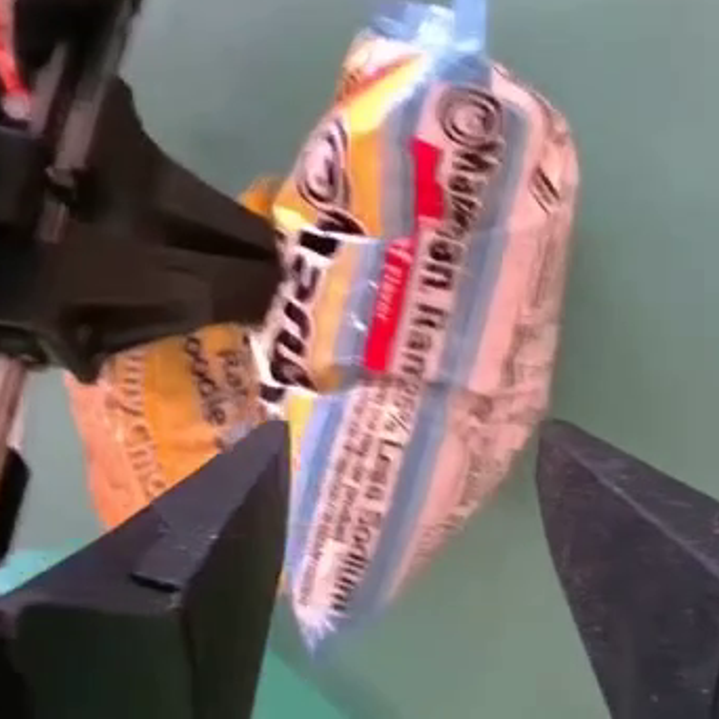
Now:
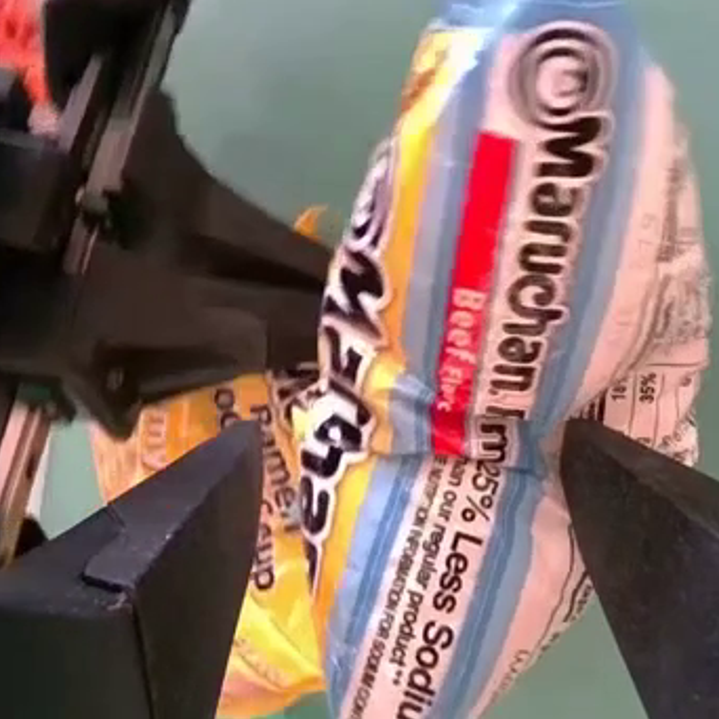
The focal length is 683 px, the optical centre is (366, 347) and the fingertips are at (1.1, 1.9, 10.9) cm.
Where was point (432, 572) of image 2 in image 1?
[363, 471]
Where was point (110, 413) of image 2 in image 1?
[78, 361]
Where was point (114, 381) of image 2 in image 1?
[82, 335]
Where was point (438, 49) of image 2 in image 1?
[369, 51]
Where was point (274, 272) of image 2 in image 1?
[219, 241]
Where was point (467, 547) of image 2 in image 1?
[390, 450]
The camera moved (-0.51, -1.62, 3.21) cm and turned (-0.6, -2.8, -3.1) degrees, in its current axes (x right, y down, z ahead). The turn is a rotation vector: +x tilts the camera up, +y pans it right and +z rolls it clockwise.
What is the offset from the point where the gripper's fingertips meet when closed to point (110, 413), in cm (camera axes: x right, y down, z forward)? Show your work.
Same point in image 1: (78, 361)
Lens distortion: small
Without the rotation = (78, 361) rotated by (0.6, 2.8, 3.1) degrees = (116, 339)
Shift in y = 339 - 413 = -74 px
Pixels from centre = 339 - 347 = -8 px
Depth = (focal length * move down - pixels from centre * move ahead) / shift = (683 * (-1.62) - (-8) * 3.21) / (-74) = (-1106.46 - (-25.68)) / (-74) = -1080.78 / (-74) = 14.6 cm
Right of the camera = (x - centre x) * depth / focal length = (110 - 366) * 14.6 / 683 = -5.5 cm
Down from the camera = (y - centre y) * depth / focal length = (413 - 347) * 14.6 / 683 = 1.4 cm
From the fingertips = (right, down, depth) - fingertips = (-5.5, 1.4, 14.6) - (1.1, 1.9, 10.9) = (-6.6, -0.5, 3.7) cm
Between the fingers? no
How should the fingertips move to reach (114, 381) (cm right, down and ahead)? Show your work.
Same point in image 1: (82, 335)
Lens distortion: small
Without the rotation = (82, 335) rotated by (0.6, 2.8, 3.1) degrees = (122, 314)
Shift in y = 314 - 381 = -67 px
Pixels from centre = 314 - 347 = -33 px
Depth = (focal length * move down - pixels from centre * move ahead) / shift = (683 * (-1.62) - (-33) * 3.21) / (-67) = (-1106.46 - (-105.93)) / (-67) = -1000.53 / (-67) = 14.9 cm
Right of the camera = (x - centre x) * depth / focal length = (114 - 366) * 14.9 / 683 = -5.5 cm
Down from the camera = (y - centre y) * depth / focal length = (381 - 347) * 14.9 / 683 = 0.7 cm
From the fingertips = (right, down, depth) - fingertips = (-5.5, 0.7, 14.9) - (1.1, 1.9, 10.9) = (-6.6, -1.2, 4.0) cm
Between the fingers? no
